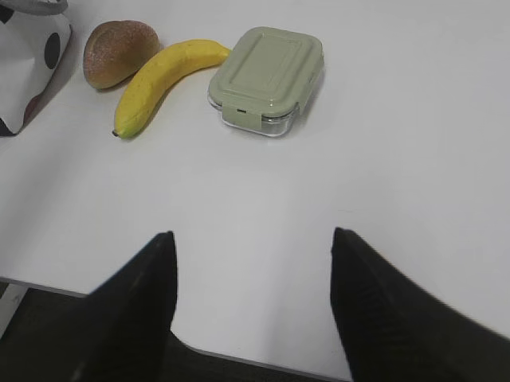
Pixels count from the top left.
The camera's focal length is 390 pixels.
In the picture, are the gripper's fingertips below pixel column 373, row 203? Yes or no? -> Yes.
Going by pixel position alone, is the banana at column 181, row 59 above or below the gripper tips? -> Above.
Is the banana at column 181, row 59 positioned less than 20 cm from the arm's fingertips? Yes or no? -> No.
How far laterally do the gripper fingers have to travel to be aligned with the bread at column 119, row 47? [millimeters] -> Left: 156 mm.
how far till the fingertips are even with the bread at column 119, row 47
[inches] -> 16.2 in.
